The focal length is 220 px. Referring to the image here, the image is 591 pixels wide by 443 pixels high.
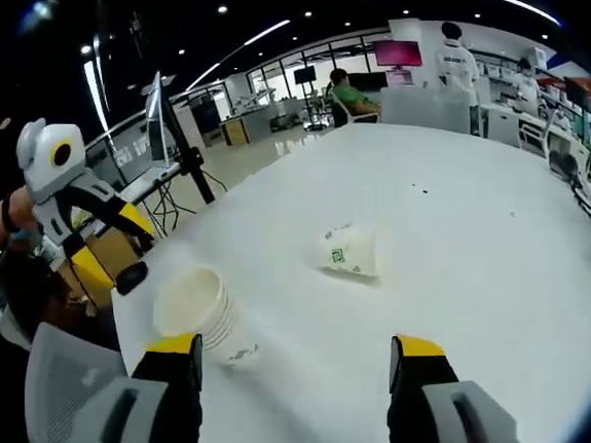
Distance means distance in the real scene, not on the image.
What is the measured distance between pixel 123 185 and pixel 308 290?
6.180 meters

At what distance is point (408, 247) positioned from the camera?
0.935 feet

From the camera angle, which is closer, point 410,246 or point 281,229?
point 410,246

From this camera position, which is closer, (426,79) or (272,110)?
(426,79)

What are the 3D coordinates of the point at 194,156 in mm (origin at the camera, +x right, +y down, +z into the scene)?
(-301, -197, 579)

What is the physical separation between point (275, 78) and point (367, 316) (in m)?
6.053

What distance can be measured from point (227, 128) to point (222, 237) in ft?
16.021

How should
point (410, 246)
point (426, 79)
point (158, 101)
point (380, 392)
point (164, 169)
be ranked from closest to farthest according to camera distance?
1. point (380, 392)
2. point (410, 246)
3. point (158, 101)
4. point (164, 169)
5. point (426, 79)

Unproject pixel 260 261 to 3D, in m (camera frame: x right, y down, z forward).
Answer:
(-0.056, 0.064, 0.340)

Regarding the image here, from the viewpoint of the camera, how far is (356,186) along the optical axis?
462 millimetres

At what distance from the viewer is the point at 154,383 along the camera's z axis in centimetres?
4.6

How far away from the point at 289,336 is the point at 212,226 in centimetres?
33.8

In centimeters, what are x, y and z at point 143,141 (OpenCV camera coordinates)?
(-400.0, -217.3, 438.3)

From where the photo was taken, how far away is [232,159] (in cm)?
381.2

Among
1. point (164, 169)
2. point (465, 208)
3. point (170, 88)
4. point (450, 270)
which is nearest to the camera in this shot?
point (450, 270)

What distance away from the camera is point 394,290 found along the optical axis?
23.6 centimetres

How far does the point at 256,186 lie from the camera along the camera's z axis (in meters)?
0.599

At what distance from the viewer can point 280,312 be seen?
9.97 inches

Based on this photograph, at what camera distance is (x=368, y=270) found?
0.239 metres

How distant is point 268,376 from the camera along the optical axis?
0.609ft

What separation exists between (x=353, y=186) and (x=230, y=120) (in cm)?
471.0

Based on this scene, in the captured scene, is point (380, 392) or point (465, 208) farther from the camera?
point (465, 208)

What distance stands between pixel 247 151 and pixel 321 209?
3.993m
